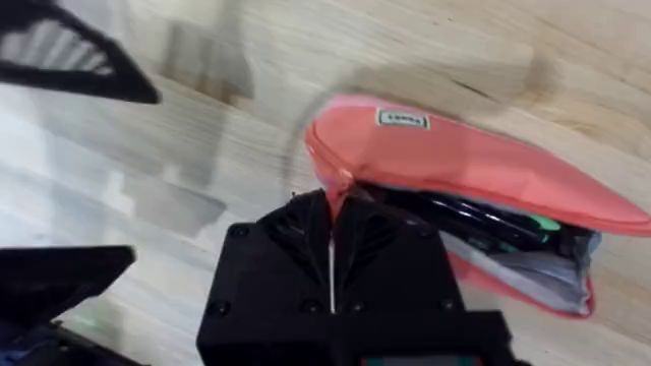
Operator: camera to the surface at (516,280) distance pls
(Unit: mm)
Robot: about 262 millimetres
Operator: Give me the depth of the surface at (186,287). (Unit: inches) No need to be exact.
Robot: about 14 inches
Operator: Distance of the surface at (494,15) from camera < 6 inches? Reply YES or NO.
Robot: NO
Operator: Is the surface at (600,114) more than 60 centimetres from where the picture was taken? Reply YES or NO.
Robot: NO
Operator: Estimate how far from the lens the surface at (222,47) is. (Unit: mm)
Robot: about 317 millimetres
